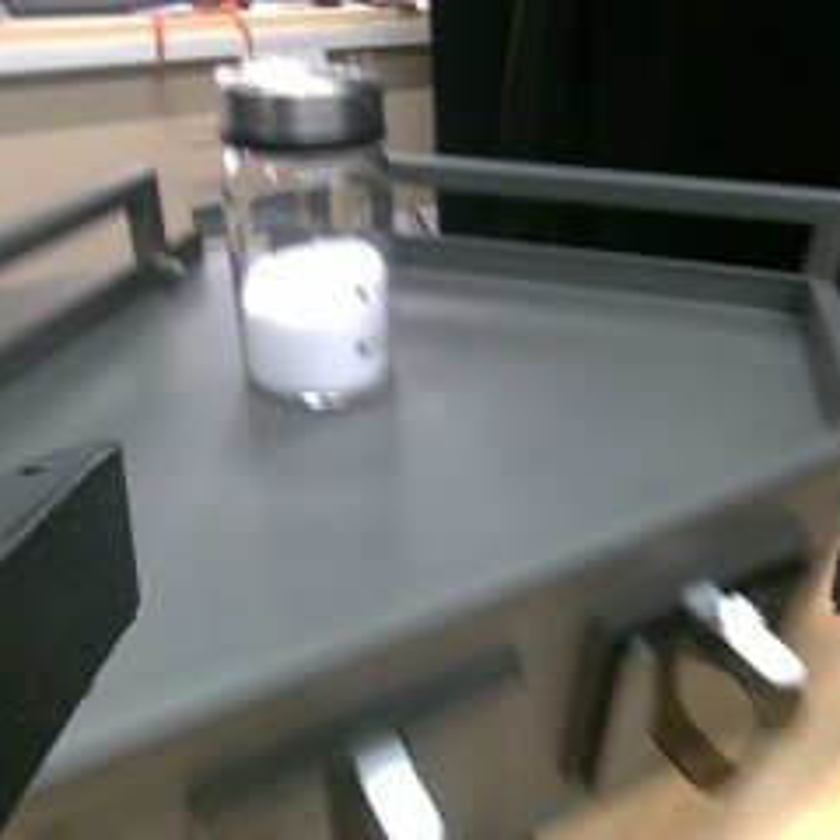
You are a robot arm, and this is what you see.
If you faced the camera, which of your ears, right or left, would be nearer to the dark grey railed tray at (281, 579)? Right
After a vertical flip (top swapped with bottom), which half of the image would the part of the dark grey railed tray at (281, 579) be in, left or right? Left
